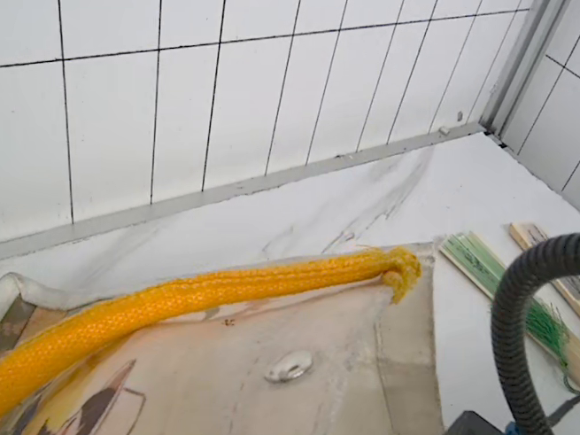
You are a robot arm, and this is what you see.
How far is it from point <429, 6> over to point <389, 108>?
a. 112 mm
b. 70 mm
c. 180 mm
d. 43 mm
a
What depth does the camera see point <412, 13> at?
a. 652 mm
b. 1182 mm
a
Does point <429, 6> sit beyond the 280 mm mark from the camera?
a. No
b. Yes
b
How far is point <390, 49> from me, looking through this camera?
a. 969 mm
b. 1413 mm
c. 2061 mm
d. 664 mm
d
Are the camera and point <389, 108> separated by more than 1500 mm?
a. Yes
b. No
b
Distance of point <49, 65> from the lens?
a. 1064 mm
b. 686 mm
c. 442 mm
c
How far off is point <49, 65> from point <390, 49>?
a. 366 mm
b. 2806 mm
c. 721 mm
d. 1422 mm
a
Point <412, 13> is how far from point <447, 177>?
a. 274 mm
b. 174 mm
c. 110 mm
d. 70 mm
b
